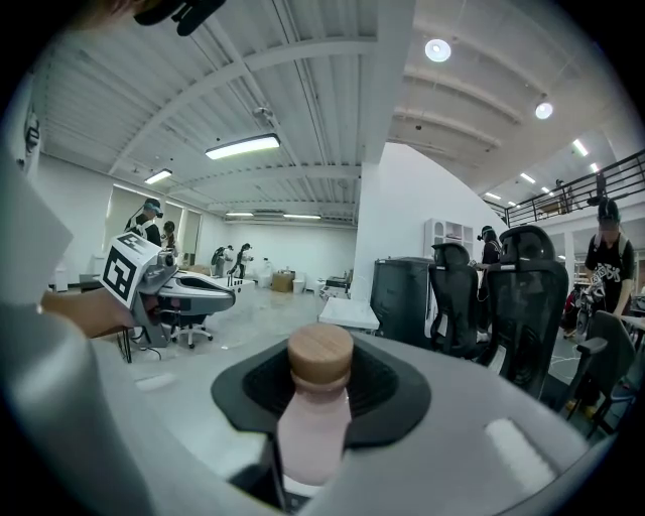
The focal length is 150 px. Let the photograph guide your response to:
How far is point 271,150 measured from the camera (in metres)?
2.086

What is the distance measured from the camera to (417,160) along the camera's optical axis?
259.1 centimetres

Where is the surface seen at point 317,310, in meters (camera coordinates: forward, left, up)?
(3.711, 0.102, -1.326)

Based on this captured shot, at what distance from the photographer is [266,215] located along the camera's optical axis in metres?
5.045

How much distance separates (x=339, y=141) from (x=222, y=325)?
3.334 m

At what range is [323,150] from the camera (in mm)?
2042

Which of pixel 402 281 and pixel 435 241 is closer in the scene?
pixel 402 281

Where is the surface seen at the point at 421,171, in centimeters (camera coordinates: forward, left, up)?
(257.3, -207.1, 180.0)

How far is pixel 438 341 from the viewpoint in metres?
0.896

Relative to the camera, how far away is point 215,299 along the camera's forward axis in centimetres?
18.2

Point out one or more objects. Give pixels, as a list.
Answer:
- round wooden cap [320, 356]

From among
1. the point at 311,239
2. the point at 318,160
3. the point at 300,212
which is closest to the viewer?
the point at 318,160

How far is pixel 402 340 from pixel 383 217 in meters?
2.078

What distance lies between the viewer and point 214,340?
1.662m

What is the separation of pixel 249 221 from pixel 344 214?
11.669 feet

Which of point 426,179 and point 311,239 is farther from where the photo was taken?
point 311,239

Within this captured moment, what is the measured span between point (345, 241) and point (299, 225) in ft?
5.523

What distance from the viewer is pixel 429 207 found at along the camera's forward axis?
8.316 ft
